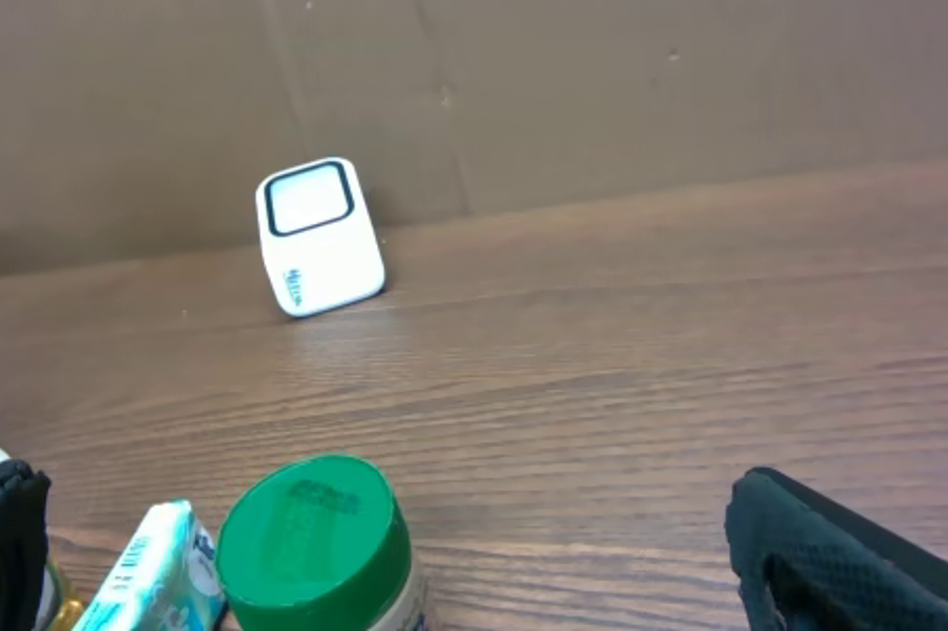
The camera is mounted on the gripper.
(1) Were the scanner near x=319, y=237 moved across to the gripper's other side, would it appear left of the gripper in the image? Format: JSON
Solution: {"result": "no"}
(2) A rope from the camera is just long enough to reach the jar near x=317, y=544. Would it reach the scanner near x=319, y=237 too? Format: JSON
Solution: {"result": "no"}
